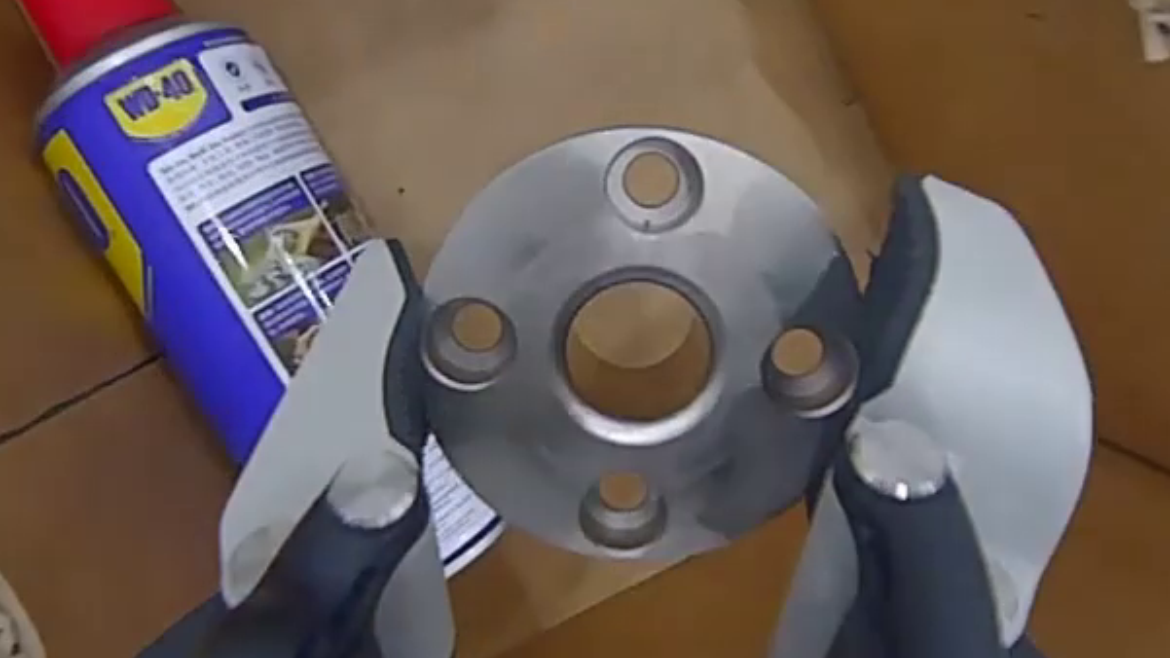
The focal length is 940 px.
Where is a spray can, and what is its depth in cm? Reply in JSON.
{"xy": [176, 143], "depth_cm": 22.2}
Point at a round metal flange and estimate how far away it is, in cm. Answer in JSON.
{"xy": [686, 215], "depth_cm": 10.8}
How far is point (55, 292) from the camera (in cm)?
21.7
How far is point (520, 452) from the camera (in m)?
0.11
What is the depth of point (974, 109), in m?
0.23
